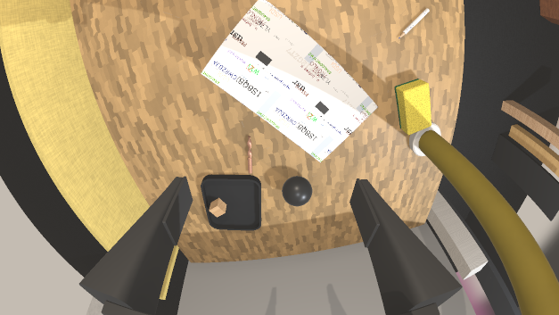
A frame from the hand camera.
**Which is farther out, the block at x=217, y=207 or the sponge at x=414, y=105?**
The farther one is the block.

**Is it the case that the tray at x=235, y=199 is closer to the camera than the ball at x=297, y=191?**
nope

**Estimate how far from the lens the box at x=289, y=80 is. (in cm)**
It's about 29.2 cm away.

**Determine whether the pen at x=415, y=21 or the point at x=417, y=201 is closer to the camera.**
The pen at x=415, y=21 is closer.

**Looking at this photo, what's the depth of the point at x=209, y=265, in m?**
Roughly 0.674 m.

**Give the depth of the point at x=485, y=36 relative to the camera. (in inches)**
I'd estimate 40.5 in.

